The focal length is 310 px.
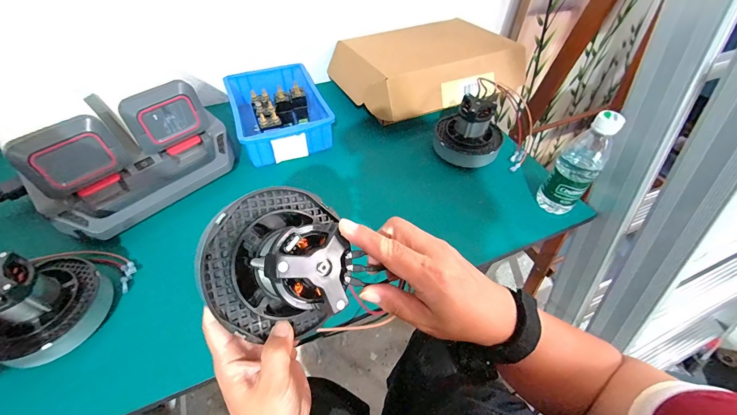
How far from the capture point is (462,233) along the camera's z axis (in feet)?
1.706

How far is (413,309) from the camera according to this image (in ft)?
0.742

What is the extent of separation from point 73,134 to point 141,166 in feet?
0.316

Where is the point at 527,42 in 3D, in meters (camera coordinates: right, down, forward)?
(0.510, -0.527, 0.993)

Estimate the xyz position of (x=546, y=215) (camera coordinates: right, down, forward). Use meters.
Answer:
(0.309, 0.014, 0.540)

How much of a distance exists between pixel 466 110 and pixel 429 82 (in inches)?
5.25

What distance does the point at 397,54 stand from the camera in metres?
0.841

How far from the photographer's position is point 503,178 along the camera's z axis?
0.587 meters

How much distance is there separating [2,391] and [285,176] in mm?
455

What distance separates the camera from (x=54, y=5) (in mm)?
800

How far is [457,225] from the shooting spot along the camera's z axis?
52.5 cm

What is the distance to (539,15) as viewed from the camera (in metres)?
0.943

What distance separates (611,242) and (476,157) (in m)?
0.280

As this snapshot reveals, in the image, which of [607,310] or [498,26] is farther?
[498,26]

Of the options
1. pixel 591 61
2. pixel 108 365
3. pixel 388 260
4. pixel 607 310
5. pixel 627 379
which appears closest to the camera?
pixel 388 260

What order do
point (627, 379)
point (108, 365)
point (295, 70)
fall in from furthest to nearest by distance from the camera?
1. point (295, 70)
2. point (108, 365)
3. point (627, 379)

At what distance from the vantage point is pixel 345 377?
105.0 centimetres

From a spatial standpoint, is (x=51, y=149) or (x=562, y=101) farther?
(x=562, y=101)

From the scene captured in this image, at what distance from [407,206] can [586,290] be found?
0.420 m

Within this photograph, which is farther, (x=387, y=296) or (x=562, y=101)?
(x=562, y=101)

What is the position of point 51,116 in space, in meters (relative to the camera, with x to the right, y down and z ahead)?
(-0.446, -0.128, 0.437)

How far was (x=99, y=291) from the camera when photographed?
40.9cm

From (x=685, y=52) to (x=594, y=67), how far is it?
1053 mm
